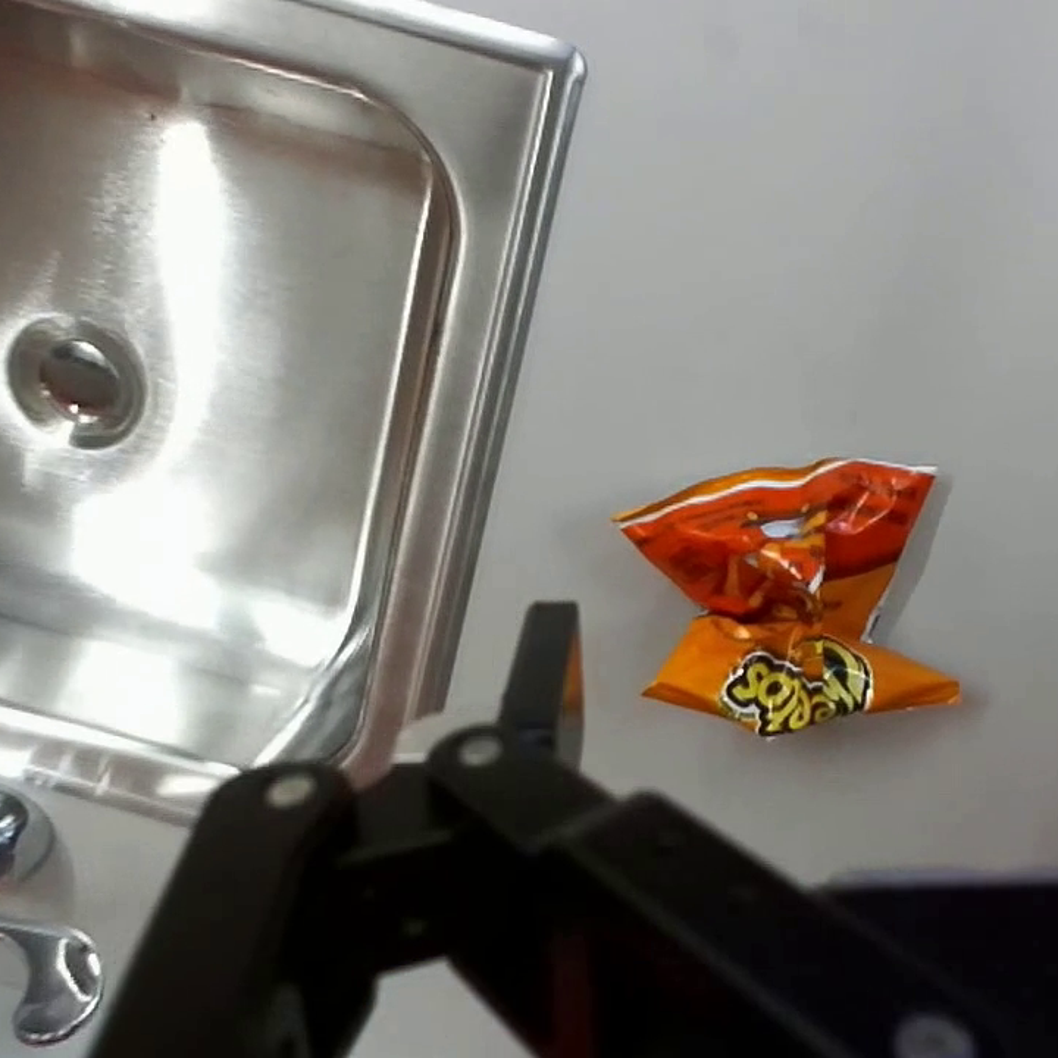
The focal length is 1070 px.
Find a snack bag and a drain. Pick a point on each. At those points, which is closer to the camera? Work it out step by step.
Snack bag: at (778, 541), depth ≈ 37.5 cm
Drain: at (78, 387), depth ≈ 54.4 cm
Compare the depths: 37.5 < 54.4
Closer: snack bag
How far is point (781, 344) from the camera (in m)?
0.399
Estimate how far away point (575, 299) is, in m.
0.401
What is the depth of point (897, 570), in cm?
40.6
